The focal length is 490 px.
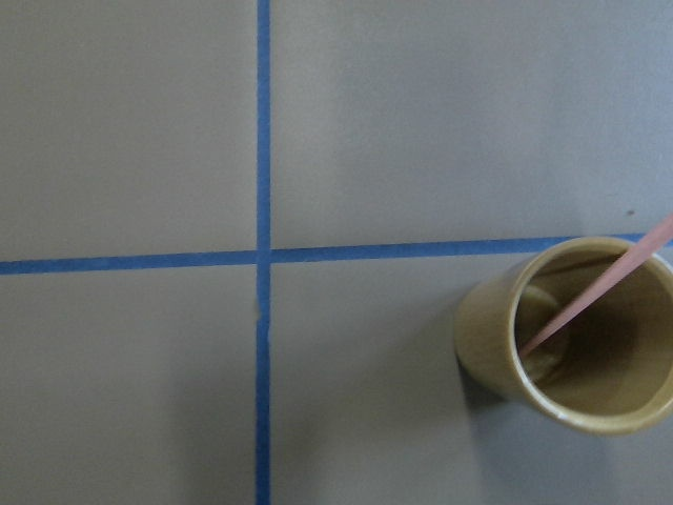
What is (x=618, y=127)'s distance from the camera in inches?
13.92

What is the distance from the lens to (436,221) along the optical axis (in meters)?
0.35

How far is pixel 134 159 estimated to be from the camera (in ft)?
1.21

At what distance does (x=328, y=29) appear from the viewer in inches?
14.85

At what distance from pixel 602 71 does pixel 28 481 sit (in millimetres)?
507

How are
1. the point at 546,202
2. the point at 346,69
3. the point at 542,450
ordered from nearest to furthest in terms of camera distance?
1. the point at 542,450
2. the point at 546,202
3. the point at 346,69

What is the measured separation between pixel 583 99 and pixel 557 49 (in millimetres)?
43

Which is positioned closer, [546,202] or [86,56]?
[546,202]

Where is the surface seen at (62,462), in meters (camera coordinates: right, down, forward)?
(-0.192, 0.148, 0.338)

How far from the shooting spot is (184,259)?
35.6 centimetres

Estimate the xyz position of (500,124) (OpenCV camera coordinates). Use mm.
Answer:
(120, -93, 359)

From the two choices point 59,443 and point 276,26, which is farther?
point 276,26

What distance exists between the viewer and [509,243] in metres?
0.34

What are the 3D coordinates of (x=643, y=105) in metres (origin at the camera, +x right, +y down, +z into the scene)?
(0.224, -0.106, 0.355)

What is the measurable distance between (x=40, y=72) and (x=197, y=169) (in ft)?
0.51

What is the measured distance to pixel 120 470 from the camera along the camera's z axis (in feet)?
1.10

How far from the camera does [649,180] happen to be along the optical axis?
34.6cm

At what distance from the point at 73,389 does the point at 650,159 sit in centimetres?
44.5

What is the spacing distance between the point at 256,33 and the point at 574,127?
0.825 ft

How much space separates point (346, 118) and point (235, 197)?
0.10 m

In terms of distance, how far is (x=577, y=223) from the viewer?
34.5 centimetres

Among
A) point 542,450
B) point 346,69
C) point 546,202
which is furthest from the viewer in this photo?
point 346,69

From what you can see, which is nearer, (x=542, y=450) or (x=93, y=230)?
(x=542, y=450)
